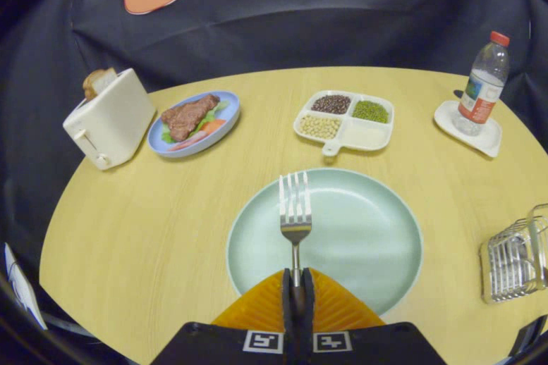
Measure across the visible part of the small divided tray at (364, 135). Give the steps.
Real size ≈ 17.2 cm
Edge pixels: (293, 123), (393, 123)
Size in the image = 393 - 293 = 100 px
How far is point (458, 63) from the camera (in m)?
0.614
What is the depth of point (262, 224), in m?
0.248
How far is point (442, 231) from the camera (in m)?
0.233
